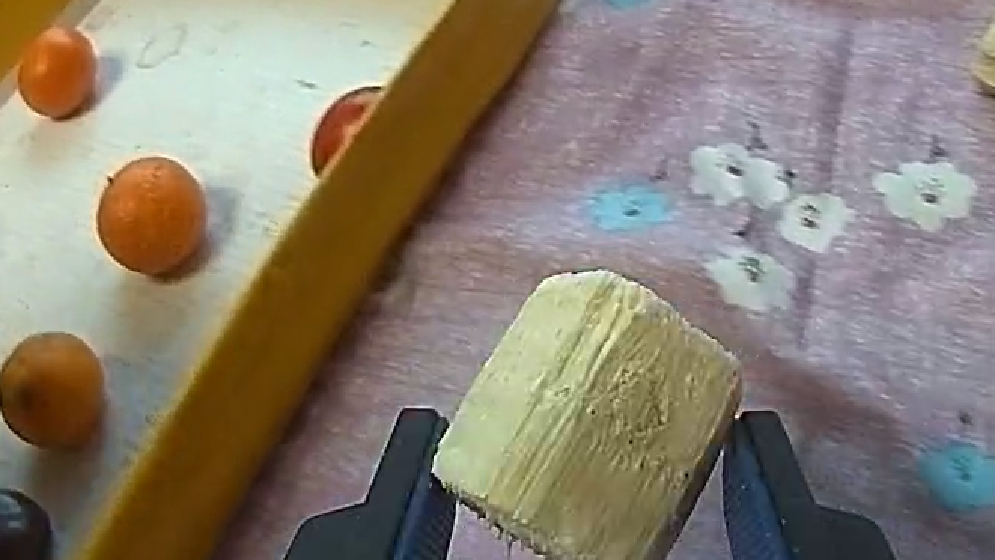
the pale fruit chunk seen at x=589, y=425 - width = 2.9cm.
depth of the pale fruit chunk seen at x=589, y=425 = 9.9cm.
